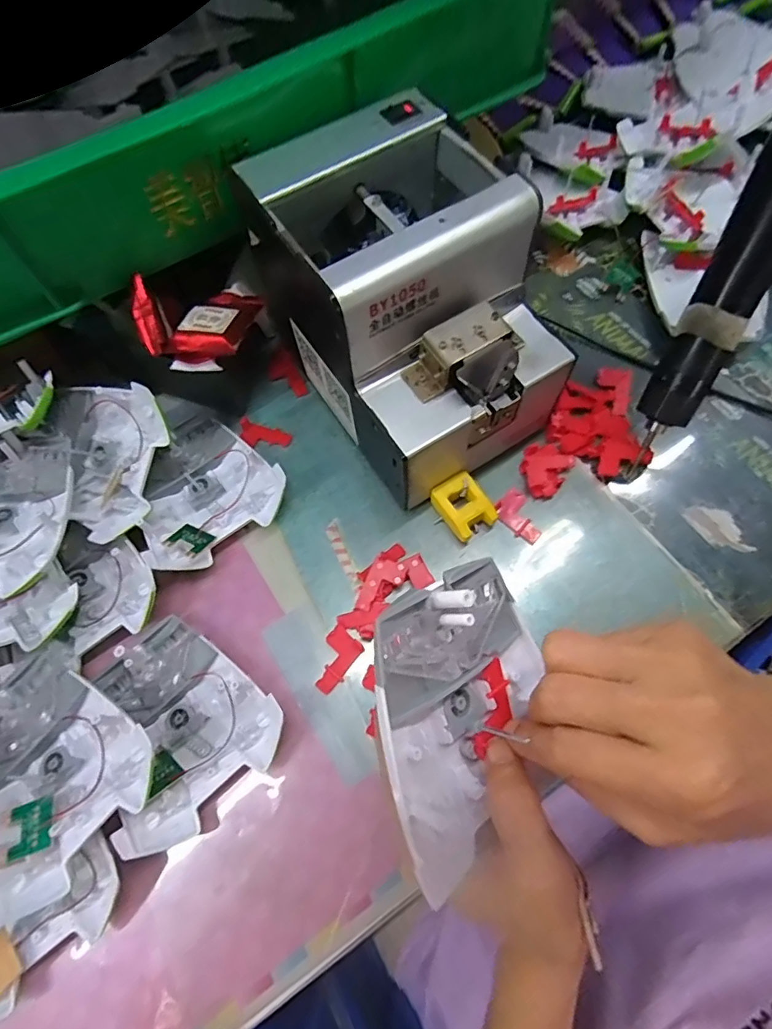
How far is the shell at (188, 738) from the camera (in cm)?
28.6
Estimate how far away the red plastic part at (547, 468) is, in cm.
34.7
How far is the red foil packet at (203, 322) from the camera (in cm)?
32.0
